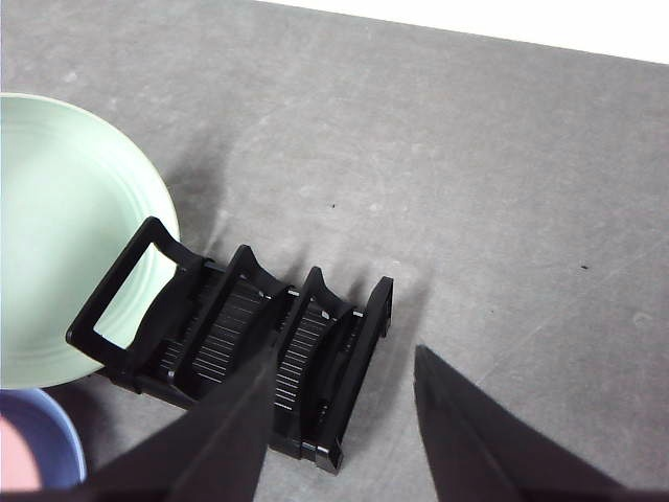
Query: depth of the spot at [118, 449]
Measure in mm. Format: JSON
Result: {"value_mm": 339}
Query: depth of the spot at [606, 428]
Measure in mm. Format: JSON
Result: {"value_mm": 328}
Query: depth of the spot at [298, 258]
Measure in mm. Format: JSON
Result: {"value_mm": 413}
Query: depth of the spot at [625, 290]
Measure in mm. Format: JSON
Result: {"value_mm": 380}
Query: depth of the spot at [540, 143]
Measure in mm. Format: JSON
Result: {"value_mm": 466}
Query: depth of the spot at [131, 27]
Measure in mm. Format: JSON
Result: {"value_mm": 603}
Query: Report the depth value at the spot at [37, 378]. Measure in mm. Format: JSON
Result: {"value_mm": 315}
